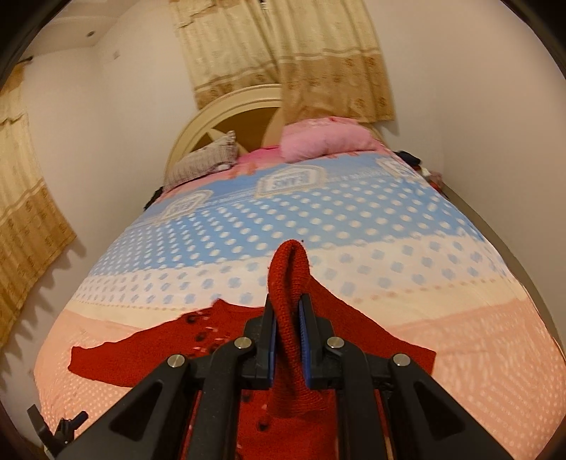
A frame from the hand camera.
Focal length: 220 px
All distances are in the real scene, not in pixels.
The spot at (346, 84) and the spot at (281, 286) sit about sixty-six inches from each other.
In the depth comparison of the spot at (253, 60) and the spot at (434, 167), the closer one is the spot at (253, 60).
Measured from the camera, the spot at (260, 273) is twenty inches away.
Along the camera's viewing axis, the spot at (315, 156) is forty-four inches out.
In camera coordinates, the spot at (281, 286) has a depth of four inches.
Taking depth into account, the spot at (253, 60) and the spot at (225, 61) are eight inches apart.
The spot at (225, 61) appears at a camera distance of forty-seven inches.
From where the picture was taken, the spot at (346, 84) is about forty-eight inches away.
